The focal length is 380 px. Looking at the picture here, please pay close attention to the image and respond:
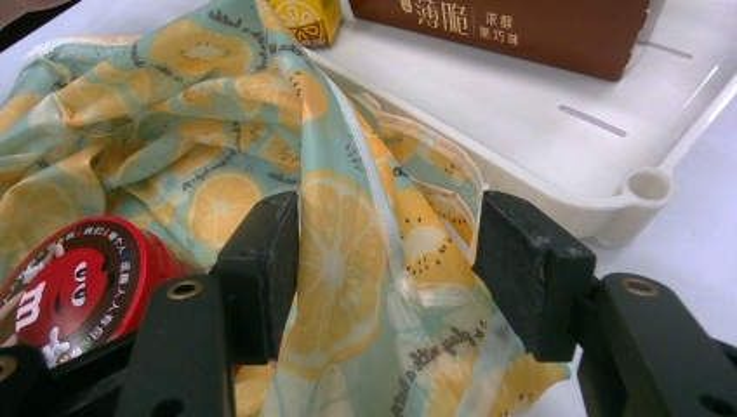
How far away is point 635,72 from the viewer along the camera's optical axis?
201 mm

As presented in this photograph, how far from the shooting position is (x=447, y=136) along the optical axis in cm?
16.2

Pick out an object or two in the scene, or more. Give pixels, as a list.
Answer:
- cloth bag [339, 242]

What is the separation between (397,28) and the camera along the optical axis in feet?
0.877

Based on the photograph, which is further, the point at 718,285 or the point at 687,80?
the point at 687,80

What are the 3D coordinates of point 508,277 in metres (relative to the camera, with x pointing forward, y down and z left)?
(0.086, 0.015, -0.033)

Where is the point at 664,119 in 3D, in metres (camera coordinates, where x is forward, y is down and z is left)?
(0.182, -0.044, -0.146)

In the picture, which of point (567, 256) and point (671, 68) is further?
point (671, 68)

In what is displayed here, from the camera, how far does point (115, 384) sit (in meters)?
0.061

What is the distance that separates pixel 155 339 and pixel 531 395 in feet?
0.268

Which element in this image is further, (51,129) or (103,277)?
(51,129)

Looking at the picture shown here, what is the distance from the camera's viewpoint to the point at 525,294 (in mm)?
79

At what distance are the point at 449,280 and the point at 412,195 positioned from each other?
0.122 ft

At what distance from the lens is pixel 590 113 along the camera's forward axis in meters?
0.195

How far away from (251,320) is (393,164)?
0.100 m

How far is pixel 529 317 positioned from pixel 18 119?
26.0cm

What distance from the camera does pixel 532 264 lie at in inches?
2.99

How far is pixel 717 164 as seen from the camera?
0.558ft
